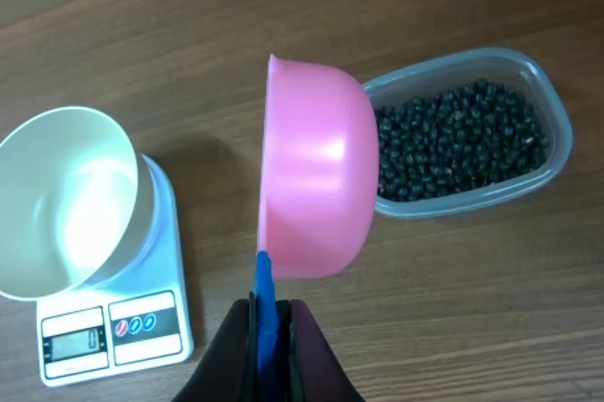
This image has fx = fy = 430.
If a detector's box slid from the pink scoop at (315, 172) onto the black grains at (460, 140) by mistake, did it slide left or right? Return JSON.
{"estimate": "right"}
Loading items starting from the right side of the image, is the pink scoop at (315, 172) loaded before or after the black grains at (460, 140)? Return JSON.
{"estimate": "after"}
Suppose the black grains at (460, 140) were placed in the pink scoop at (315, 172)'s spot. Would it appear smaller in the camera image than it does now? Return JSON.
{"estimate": "no"}
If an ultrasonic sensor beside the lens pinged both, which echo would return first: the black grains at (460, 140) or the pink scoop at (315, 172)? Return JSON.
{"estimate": "the pink scoop"}
